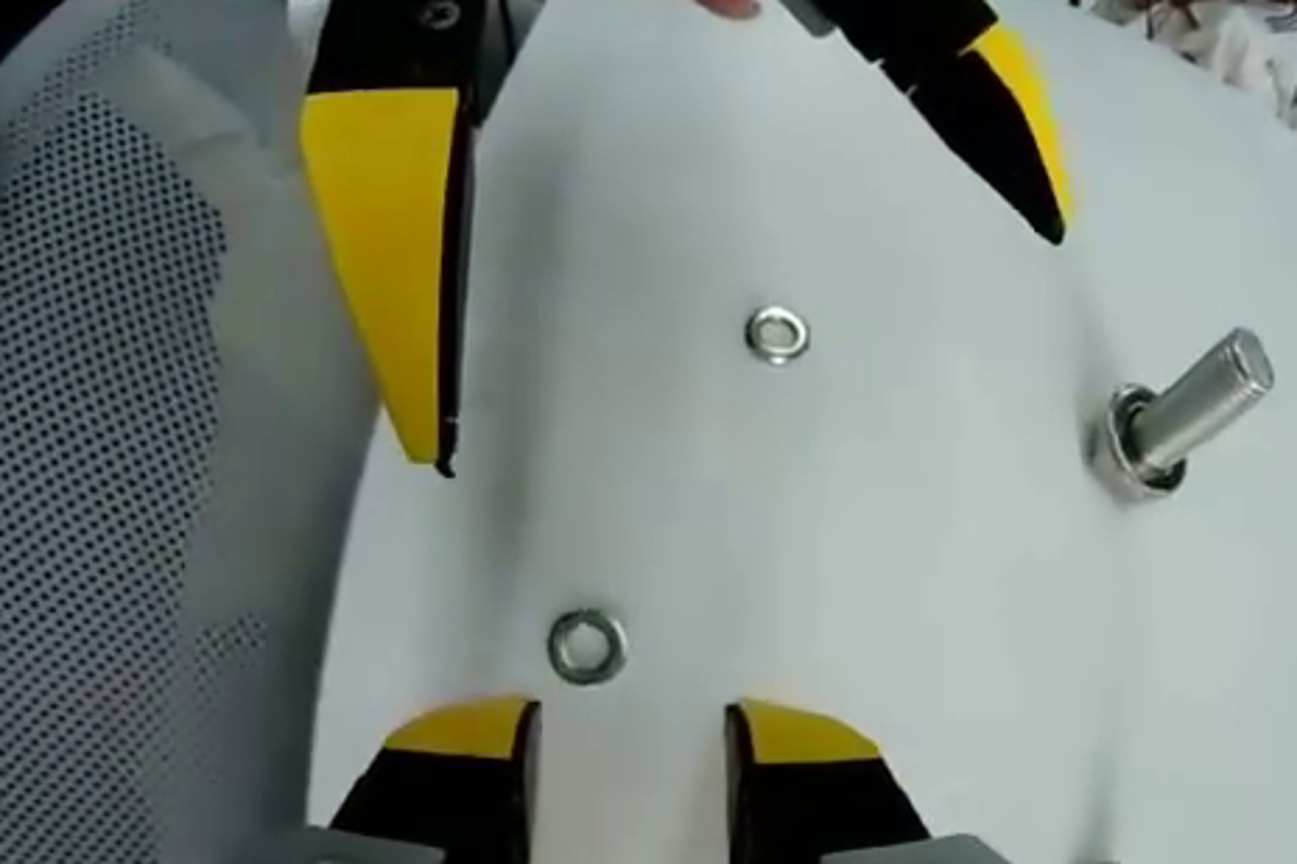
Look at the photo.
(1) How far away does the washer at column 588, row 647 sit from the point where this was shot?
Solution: 13.6 centimeters
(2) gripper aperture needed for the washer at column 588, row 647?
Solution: 1.9 centimeters
